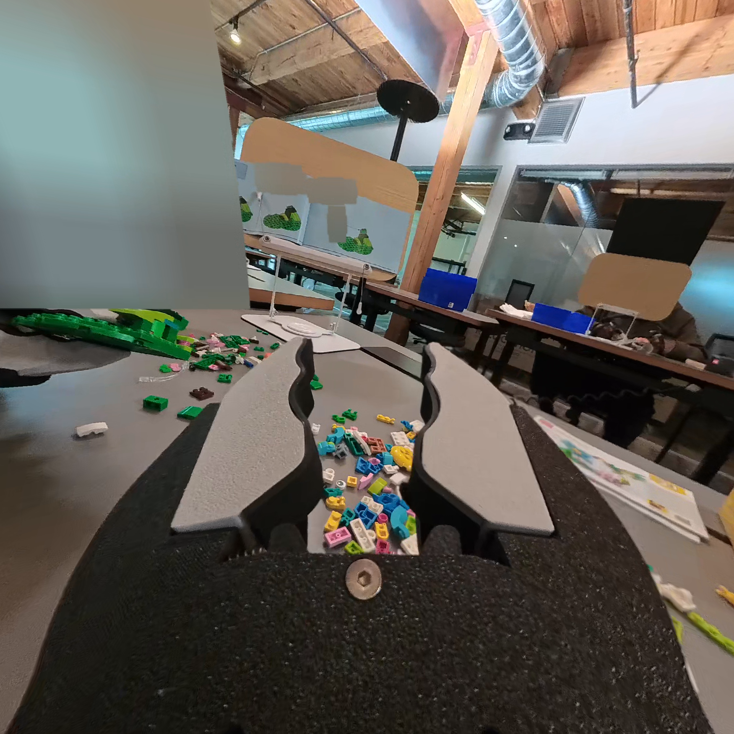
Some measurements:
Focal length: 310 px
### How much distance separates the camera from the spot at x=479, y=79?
It's roughly 2.58 m from the lens.

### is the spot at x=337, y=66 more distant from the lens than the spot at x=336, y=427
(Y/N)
Y

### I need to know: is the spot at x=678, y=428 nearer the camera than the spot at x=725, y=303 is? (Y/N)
Y

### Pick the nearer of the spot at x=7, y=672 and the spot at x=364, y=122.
The spot at x=7, y=672 is closest.

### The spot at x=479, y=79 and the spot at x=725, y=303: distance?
Around 2.83 m, point to point.

